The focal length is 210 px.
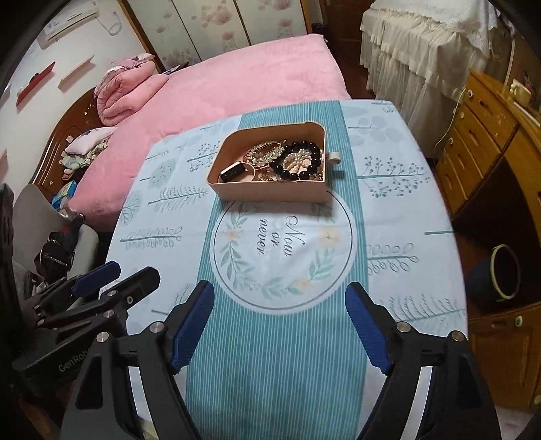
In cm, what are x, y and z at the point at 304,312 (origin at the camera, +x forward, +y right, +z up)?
(23.2, 3.0, -9.3)

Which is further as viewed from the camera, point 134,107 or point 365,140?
point 134,107

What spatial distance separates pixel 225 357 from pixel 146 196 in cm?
37.9

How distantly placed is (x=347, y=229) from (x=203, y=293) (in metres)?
0.211

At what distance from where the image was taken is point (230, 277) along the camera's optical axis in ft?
0.891

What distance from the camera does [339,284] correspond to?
0.775 ft

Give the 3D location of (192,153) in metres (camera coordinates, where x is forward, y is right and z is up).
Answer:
(0.419, -0.199, 0.182)

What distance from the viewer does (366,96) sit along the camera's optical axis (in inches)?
54.53

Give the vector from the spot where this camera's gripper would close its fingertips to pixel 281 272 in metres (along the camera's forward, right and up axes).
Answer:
(0.130, 0.001, -0.013)

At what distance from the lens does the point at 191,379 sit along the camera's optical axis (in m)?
0.217

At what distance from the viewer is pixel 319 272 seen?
24.8 cm

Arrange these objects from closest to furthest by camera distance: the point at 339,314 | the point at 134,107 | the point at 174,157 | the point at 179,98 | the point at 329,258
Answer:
the point at 339,314, the point at 329,258, the point at 174,157, the point at 179,98, the point at 134,107

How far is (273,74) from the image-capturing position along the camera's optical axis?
79.6 cm

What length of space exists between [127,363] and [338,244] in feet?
0.814

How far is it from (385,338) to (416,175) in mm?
304

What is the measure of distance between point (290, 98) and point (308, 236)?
0.623 metres

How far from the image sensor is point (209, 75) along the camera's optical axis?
3.456ft

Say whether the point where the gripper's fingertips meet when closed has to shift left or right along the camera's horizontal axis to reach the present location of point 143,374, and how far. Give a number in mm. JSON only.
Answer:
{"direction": "left", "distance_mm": 48}

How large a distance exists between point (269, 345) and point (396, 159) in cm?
34.1

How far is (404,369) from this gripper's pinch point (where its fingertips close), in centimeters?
9.0

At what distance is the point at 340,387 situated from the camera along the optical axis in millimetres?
181

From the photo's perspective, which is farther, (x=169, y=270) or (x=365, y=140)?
(x=365, y=140)

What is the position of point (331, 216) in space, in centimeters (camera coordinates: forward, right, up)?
(27.7, 7.1, 2.3)

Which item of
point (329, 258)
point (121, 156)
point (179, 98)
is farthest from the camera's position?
point (179, 98)

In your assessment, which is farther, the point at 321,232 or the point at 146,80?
the point at 146,80

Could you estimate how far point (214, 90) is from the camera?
0.868 metres

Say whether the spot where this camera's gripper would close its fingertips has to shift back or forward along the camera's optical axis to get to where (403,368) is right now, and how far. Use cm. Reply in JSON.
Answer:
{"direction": "back", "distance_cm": 7.8}
